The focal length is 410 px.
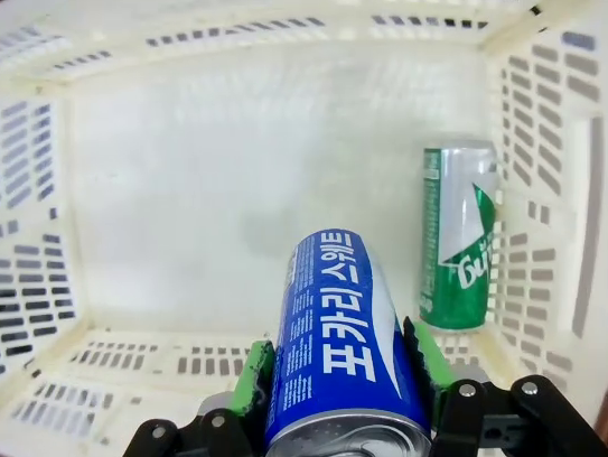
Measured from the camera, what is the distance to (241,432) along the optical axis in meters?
0.092

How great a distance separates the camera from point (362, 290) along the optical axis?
149mm

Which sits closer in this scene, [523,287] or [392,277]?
[523,287]

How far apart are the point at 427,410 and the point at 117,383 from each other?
245 mm

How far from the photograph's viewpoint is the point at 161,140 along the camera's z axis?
31.7 centimetres

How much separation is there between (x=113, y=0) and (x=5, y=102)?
0.164 meters

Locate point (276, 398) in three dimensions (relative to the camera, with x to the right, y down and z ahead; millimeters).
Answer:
(-9, 50, 112)

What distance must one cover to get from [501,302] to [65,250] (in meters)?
0.368

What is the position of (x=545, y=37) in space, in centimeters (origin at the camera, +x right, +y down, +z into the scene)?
(12.9, -10.6, 17.5)

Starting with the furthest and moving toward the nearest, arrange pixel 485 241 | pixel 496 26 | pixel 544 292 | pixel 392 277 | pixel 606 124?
pixel 392 277, pixel 485 241, pixel 496 26, pixel 544 292, pixel 606 124

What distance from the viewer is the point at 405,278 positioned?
317 millimetres

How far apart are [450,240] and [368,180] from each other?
0.080m

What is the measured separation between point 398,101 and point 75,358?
33.7 centimetres

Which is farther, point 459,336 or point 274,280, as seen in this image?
point 274,280

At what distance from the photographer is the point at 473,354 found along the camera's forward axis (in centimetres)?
27.2

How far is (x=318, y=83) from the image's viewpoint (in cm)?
29.8

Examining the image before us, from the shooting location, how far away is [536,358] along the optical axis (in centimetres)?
20.1

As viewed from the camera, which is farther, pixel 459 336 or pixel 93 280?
pixel 93 280

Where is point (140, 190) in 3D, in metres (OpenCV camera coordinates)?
(-0.139, -0.033, 0.327)

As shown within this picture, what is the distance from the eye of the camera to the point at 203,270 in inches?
13.15

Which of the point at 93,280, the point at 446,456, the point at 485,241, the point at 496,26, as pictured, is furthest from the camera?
the point at 93,280

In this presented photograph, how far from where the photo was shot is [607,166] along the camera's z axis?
0.133 metres

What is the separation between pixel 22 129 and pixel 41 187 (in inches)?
2.11
